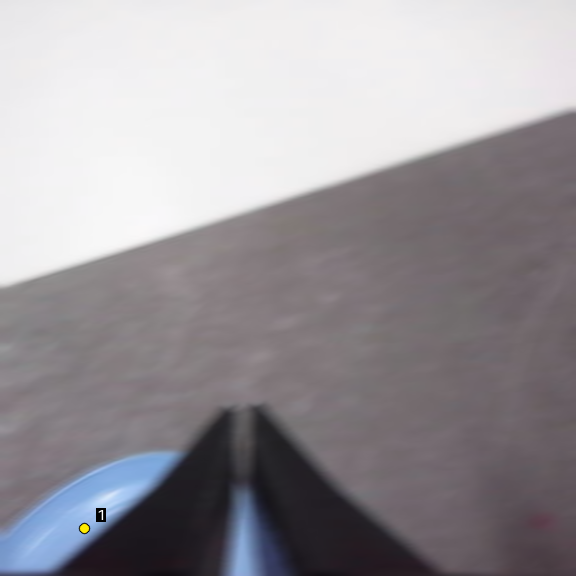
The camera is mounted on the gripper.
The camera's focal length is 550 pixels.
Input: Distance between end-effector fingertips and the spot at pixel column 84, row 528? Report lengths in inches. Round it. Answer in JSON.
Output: {"value_in": 12}
